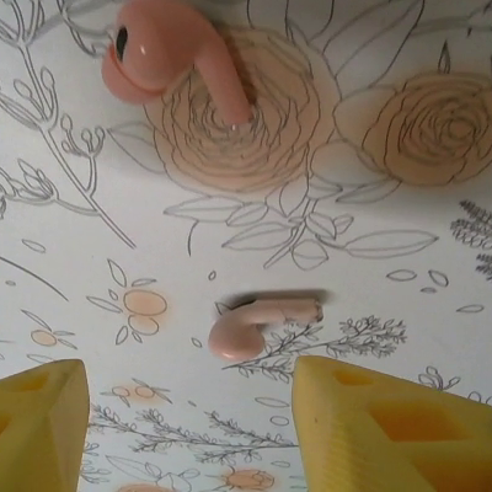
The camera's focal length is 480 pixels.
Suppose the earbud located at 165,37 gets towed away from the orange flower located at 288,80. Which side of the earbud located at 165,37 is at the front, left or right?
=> left
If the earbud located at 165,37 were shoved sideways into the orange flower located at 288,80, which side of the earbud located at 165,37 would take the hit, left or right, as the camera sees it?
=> right
